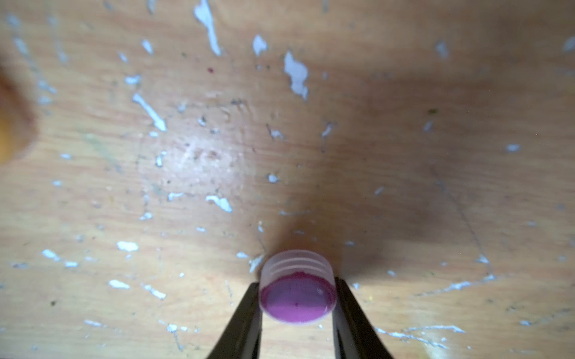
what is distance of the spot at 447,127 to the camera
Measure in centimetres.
6.1 centimetres
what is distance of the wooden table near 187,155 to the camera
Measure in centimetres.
6.6 centimetres
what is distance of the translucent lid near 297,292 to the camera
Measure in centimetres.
7.8 centimetres
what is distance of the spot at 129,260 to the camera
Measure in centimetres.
9.0 centimetres
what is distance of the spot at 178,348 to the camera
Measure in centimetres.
13.0 centimetres
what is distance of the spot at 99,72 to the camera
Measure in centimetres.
5.5 centimetres
